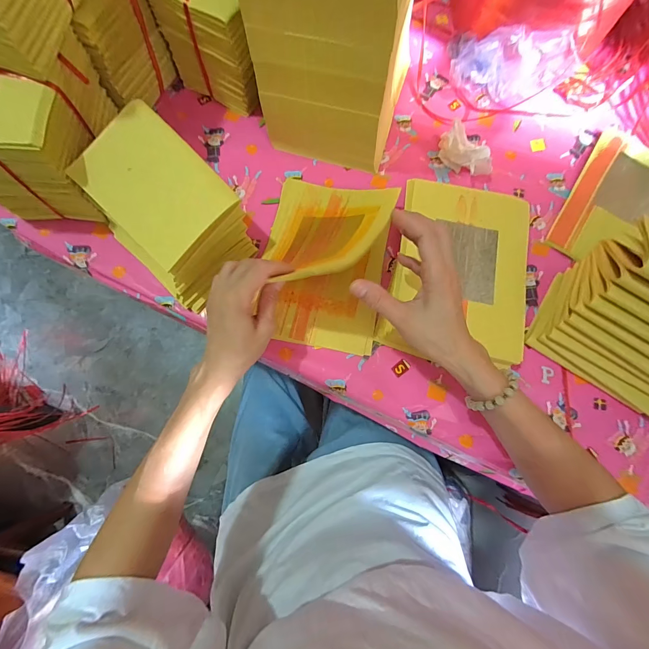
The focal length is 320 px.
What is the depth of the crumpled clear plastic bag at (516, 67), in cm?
49.3
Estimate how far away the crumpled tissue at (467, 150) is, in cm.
47.7
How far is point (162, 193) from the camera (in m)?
0.340
